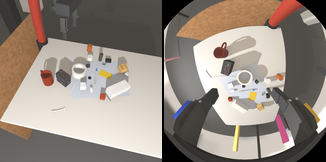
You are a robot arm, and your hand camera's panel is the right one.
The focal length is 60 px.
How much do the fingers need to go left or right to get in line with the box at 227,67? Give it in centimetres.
Left: 9.3 cm
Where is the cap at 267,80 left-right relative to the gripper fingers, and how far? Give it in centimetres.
Right: 15.3 cm
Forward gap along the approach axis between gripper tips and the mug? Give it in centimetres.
29.4 cm
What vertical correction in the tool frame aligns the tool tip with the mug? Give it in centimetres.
Up: 12.0 cm
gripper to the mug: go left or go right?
Left
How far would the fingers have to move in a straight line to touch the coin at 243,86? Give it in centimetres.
32.6 cm
